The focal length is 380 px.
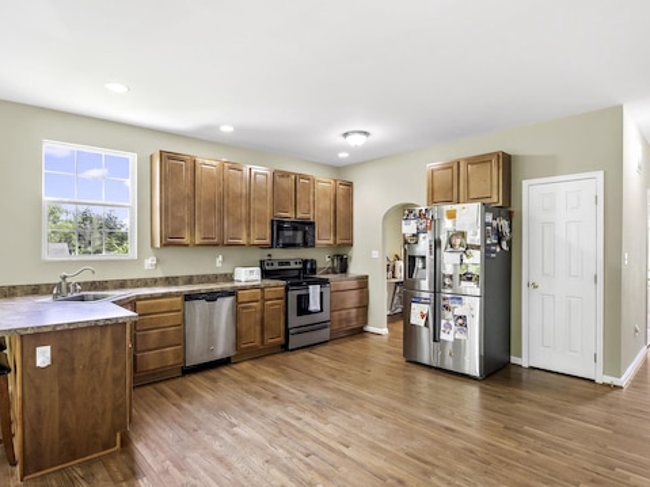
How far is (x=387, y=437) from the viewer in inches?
108

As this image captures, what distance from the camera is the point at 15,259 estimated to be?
345 centimetres

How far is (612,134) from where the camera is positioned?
4.01 m

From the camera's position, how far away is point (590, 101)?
385cm

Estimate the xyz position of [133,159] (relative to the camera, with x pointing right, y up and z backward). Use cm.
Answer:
(-221, 97, -428)

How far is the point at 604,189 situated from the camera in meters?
4.05

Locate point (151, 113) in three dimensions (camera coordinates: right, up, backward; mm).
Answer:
(-1810, 1347, -3882)

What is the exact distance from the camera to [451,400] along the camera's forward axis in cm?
347

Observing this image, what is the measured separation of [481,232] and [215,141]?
343cm

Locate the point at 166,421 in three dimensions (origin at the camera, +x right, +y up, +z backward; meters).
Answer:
(-1.27, -1.41, -2.91)

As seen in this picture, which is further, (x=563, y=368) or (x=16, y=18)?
(x=563, y=368)

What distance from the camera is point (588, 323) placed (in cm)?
411

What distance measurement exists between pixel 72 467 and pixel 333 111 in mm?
3656

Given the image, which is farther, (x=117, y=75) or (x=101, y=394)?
(x=117, y=75)

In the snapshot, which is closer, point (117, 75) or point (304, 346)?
point (117, 75)

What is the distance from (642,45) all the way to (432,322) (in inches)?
115

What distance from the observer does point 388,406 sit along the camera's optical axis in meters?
3.32

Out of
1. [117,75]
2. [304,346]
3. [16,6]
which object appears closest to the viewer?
[16,6]

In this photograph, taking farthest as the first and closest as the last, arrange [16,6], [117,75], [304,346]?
[304,346] > [117,75] > [16,6]

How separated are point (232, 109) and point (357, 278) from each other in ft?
10.7

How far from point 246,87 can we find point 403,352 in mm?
3433

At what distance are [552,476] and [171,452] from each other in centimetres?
239

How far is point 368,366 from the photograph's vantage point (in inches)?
173
